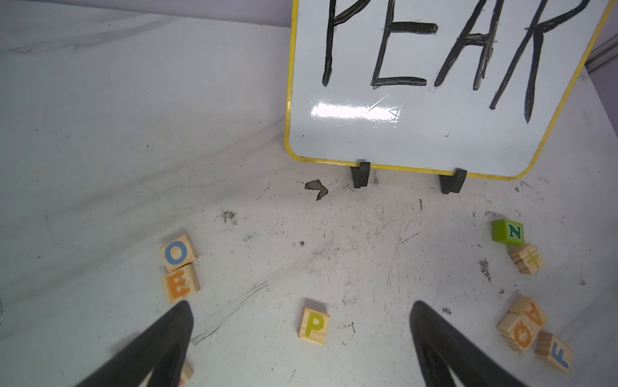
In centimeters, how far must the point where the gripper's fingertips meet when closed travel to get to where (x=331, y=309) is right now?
18.9

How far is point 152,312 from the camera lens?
23.9cm

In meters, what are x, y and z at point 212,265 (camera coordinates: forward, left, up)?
(0.259, 0.109, -0.084)

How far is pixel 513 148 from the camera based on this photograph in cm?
29.5

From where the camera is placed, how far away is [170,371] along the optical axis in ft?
0.266

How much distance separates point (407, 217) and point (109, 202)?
38.7cm

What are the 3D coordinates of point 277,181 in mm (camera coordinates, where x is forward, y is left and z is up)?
(298, 36, 12)

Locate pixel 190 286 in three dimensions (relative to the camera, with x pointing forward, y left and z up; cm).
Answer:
(23.8, 12.5, -9.8)

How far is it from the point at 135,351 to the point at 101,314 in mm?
246

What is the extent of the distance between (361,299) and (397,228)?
0.333 ft

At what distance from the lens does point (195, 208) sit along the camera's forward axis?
0.275 meters

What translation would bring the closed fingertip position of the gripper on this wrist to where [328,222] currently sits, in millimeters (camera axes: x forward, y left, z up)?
(196, -33, 11)

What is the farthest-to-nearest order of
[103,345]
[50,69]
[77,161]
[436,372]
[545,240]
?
[545,240] → [50,69] → [77,161] → [103,345] → [436,372]

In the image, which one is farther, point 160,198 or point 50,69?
point 50,69

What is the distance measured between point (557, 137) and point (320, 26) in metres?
0.468

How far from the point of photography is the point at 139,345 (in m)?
0.069

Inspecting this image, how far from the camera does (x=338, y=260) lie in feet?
0.916

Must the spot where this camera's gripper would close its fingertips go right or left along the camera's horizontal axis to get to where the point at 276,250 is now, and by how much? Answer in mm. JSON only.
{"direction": "left", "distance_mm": 35}

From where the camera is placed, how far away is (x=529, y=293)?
30.1cm

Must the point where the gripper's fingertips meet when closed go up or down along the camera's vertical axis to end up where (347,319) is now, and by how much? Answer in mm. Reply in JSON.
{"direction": "down", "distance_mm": 94}

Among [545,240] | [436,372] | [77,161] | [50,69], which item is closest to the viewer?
[436,372]

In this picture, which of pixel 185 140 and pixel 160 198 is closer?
pixel 160 198

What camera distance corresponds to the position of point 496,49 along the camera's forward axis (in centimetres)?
25.0

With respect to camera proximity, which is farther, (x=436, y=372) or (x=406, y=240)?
(x=406, y=240)

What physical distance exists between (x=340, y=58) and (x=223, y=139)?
7.08 inches

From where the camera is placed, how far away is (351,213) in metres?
0.299

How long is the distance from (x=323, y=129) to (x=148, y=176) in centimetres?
23.2
